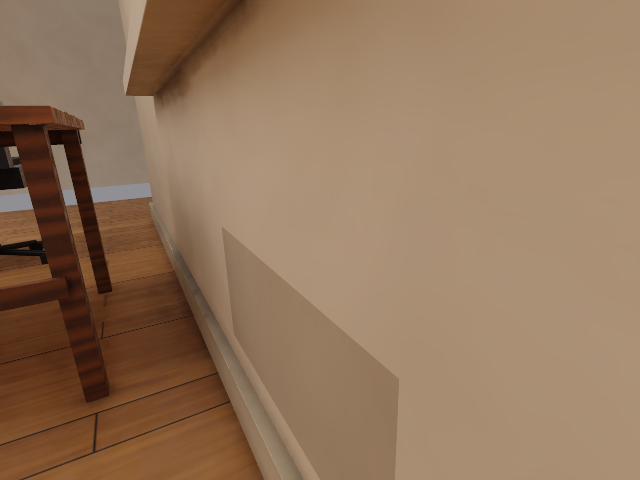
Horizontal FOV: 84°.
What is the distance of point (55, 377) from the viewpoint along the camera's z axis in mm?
1025

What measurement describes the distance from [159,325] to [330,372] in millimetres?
1064

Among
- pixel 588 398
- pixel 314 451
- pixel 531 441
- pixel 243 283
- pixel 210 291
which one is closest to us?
pixel 588 398

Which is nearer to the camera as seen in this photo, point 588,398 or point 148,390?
point 588,398

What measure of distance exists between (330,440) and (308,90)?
16.21 inches

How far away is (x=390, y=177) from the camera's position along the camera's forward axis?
0.263m

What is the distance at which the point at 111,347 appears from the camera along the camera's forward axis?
1162 mm

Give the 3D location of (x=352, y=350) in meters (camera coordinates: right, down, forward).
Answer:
(0.033, 0.111, 0.359)

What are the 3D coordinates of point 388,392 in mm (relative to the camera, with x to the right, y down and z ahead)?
(60, 134, 314)

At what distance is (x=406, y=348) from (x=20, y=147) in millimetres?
866

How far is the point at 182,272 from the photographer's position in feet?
4.759

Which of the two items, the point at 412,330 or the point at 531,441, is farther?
the point at 412,330

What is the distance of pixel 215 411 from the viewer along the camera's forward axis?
0.882m

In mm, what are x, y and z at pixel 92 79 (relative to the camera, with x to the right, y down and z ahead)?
(-2865, -2021, 4495)

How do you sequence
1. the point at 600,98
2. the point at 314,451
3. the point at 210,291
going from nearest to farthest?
1. the point at 600,98
2. the point at 314,451
3. the point at 210,291

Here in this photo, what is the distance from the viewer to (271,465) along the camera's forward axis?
62.8 centimetres

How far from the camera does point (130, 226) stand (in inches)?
105.99

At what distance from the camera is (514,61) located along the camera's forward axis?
0.170 meters

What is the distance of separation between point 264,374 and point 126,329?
32.47 inches

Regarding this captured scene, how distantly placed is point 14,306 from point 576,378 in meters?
1.008

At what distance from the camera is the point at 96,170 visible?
4.753 meters

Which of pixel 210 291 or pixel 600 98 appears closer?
pixel 600 98

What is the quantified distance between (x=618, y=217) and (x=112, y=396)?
3.689ft
